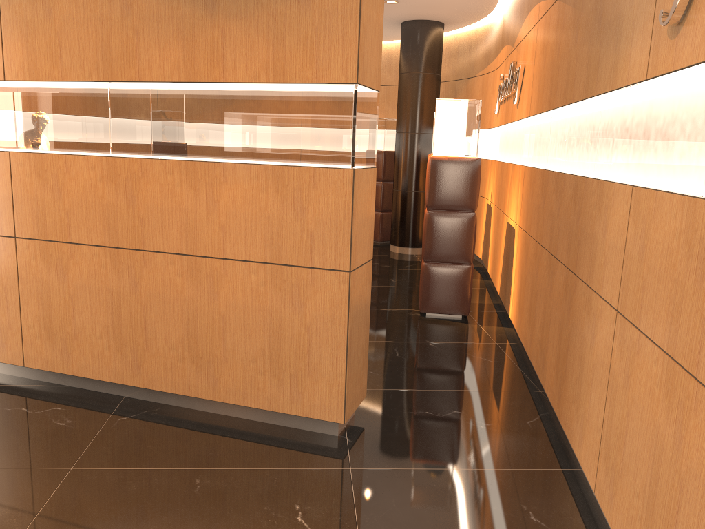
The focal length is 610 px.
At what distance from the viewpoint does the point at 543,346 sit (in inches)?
155

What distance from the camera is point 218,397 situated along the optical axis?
3.47m

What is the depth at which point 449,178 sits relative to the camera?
18.0 feet

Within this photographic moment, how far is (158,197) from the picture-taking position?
3.36 meters

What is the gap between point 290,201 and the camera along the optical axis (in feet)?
10.3

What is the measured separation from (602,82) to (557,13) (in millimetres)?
1476

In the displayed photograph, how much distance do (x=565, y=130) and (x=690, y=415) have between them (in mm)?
2306

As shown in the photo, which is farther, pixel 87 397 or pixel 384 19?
pixel 384 19

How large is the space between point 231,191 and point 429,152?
19.8 feet

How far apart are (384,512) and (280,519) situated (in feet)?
1.48

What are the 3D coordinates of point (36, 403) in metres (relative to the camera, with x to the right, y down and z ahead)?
(-1.86, 0.82, 3.59)

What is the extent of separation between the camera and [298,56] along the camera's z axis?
2.99 meters

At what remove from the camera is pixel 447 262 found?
5.66 meters

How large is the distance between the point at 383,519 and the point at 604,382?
3.66ft

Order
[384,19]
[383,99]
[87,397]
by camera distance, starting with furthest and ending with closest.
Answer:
1. [383,99]
2. [384,19]
3. [87,397]

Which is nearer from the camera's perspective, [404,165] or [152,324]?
[152,324]

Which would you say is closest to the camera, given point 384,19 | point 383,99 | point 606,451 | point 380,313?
point 606,451

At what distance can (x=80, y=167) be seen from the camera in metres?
3.48

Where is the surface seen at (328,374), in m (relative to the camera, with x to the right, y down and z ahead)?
(-0.13, 0.58, 3.23)

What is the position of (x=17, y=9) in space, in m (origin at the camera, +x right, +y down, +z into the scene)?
(-1.88, -1.43, 3.43)

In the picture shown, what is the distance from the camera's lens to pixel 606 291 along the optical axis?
268 cm

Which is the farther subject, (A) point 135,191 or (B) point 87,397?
(B) point 87,397

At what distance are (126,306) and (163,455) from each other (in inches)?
37.0
